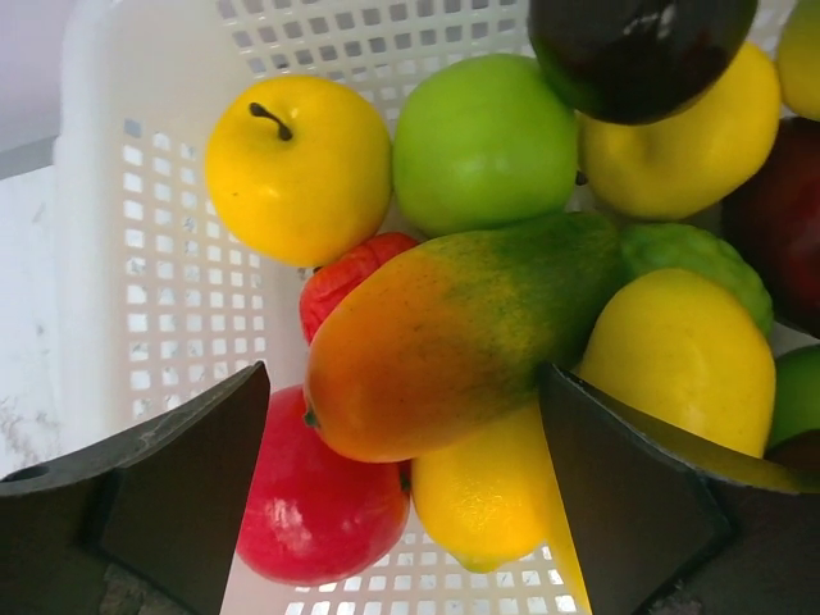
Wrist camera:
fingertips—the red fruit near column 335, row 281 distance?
About 0.059m
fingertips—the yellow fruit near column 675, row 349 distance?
About 0.075m
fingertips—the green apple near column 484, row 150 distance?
About 0.087m
